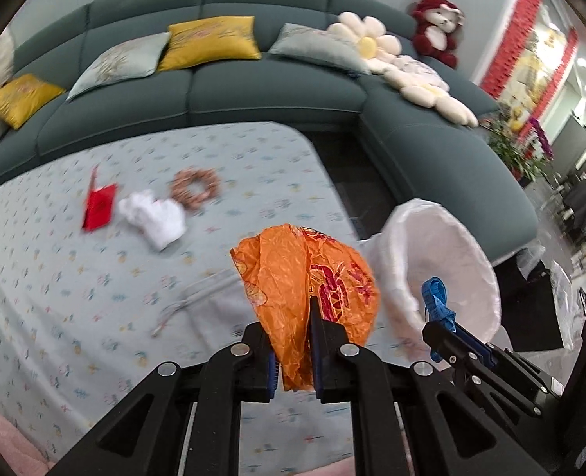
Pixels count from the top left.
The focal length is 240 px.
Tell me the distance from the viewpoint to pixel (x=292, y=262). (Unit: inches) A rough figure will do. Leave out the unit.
5
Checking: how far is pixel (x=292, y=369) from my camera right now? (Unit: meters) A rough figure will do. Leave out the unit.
0.09
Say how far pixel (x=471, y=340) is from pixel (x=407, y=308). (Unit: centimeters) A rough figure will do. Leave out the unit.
13
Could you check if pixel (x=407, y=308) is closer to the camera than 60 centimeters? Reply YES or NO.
YES
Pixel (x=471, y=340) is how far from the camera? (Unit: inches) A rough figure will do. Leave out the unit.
5
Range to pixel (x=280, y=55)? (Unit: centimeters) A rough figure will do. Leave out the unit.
82
